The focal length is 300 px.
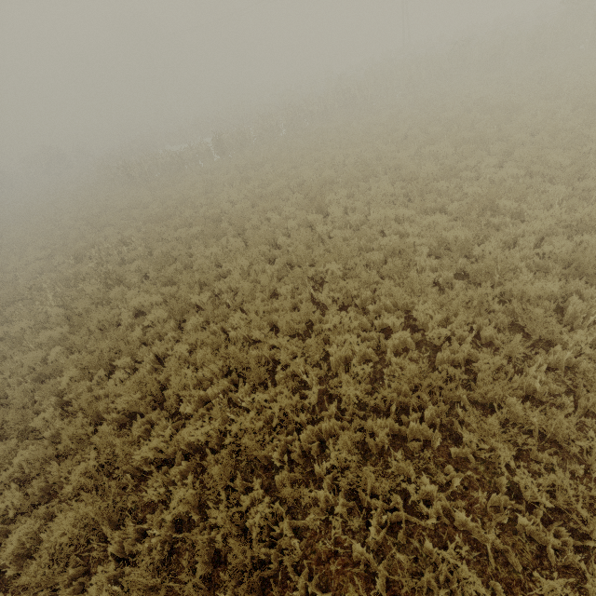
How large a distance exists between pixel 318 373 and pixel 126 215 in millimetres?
15936

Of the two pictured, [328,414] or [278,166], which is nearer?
[328,414]

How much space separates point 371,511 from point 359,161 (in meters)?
13.5

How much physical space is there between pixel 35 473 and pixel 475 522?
7.15m

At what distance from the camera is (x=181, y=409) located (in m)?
5.75

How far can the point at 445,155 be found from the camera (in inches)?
449

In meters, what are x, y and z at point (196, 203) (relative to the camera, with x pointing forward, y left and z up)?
(14.62, 4.96, 4.64)

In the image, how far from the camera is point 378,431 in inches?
177

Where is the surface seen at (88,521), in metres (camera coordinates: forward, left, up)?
(4.38, 3.08, -3.29)

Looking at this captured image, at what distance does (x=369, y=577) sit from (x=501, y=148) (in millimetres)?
12641

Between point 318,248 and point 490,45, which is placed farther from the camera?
point 490,45

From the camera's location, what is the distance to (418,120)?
15.3m

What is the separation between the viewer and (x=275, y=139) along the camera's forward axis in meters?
22.2

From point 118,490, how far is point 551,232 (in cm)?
1028

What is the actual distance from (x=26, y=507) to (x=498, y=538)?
735cm

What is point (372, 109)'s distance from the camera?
20.2m

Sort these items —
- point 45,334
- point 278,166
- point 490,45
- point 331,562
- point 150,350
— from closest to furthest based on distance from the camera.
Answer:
point 331,562, point 150,350, point 45,334, point 278,166, point 490,45

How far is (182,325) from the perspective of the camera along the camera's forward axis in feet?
25.5

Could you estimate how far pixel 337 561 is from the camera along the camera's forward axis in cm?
371

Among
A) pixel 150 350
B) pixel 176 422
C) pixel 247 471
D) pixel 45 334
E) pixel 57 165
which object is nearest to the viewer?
pixel 247 471

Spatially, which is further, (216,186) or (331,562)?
(216,186)
